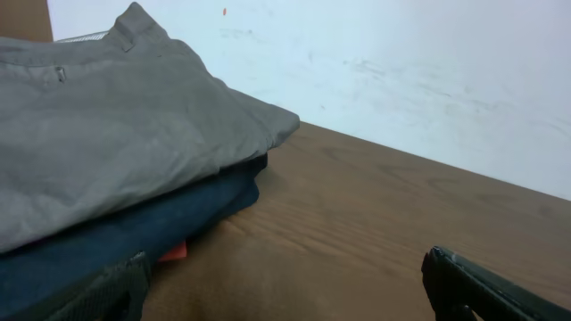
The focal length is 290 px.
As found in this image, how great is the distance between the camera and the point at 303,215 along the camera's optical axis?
370 millimetres

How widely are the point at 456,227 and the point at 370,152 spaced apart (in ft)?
0.657

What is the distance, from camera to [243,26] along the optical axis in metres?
0.532

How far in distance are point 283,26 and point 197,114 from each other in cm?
36.0

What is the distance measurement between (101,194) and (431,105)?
0.561m

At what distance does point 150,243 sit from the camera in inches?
7.99

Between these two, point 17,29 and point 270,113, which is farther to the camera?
point 17,29

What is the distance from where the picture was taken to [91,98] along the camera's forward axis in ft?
0.707

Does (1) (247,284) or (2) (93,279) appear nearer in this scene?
(2) (93,279)

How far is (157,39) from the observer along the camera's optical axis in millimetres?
333

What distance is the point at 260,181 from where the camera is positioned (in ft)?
1.328

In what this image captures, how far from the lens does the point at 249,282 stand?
10.71 inches

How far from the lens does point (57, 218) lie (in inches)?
6.27

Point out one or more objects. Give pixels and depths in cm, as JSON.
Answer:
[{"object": "navy garment", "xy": [107, 241], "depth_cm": 18.4}, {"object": "gray shorts", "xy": [116, 134], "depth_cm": 19.4}]

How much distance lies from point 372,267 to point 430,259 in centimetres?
25.9

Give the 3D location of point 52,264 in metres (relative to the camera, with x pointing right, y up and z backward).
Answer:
(-0.134, -0.059, -0.163)

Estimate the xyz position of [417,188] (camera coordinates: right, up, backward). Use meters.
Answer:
(0.224, -0.048, -0.502)
